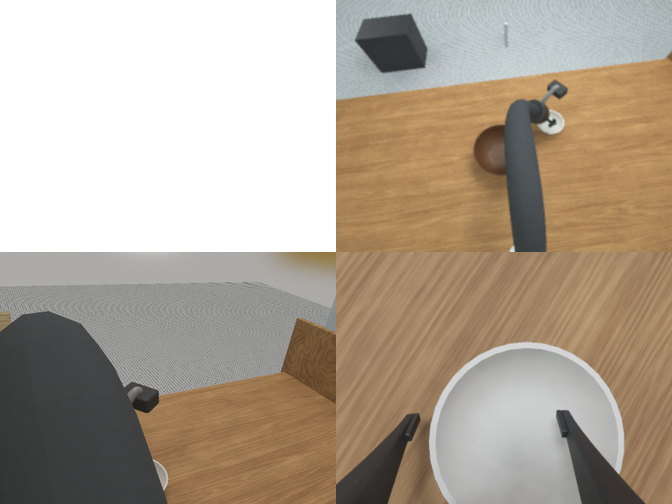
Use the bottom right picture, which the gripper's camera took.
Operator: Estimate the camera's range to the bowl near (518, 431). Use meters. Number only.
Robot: 0.149
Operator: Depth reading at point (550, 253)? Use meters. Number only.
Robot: 0.163
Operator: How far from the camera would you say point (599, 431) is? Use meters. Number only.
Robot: 0.138
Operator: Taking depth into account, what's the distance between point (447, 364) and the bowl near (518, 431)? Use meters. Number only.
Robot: 0.059
